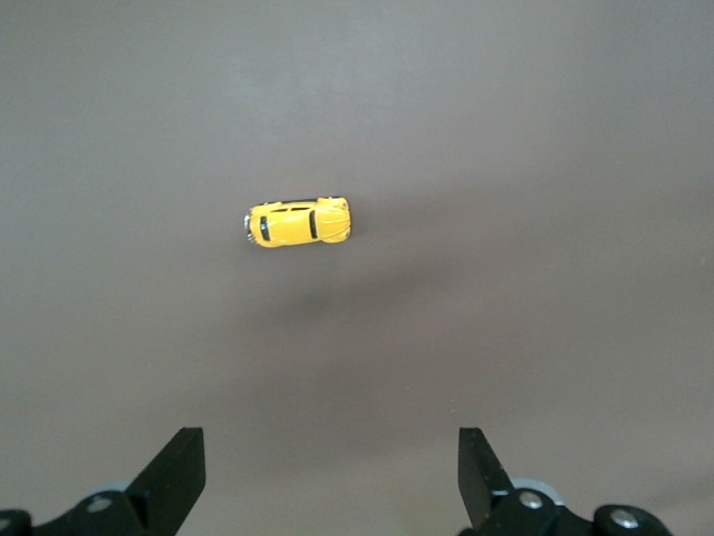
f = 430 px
Question: what's the gap in depth from the spot at pixel 623,126 to the spot at pixel 88,488
In centimeters, please. Tell me briefly.
Answer: By about 10 cm.

Question: what's the gap in depth from the spot at pixel 433,22 to the worktop at 368,335
In centimeters, please. Tell me briefly.
Answer: By about 10 cm.

Question: what's the gap in depth from the spot at pixel 243,208 to the spot at pixel 373,399
In centimeters, please. Tell me briefly.
Answer: By about 8 cm.

Question: Find the depth of the spot at pixel 304,419. In centimeters, please. Tell me briefly.
Answer: Maybe 55 cm.

